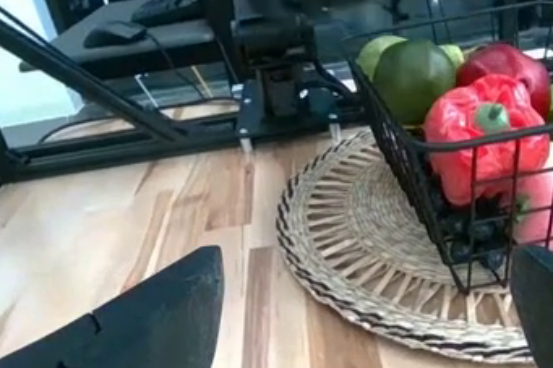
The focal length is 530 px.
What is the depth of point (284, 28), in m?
0.573
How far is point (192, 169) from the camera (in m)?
0.594
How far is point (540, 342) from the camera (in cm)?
9.4
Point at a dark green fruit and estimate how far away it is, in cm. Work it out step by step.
Location: (409, 77)
Endpoints: (386, 104), (439, 45)
Size in pixels = √((439 - 386)² + (104 - 45)²) = 79 px
Physical size ≈ 6.0 cm
Distance = focal length × physical size / size in pixels = 530 × 6.0 / 79 = 40.3 cm
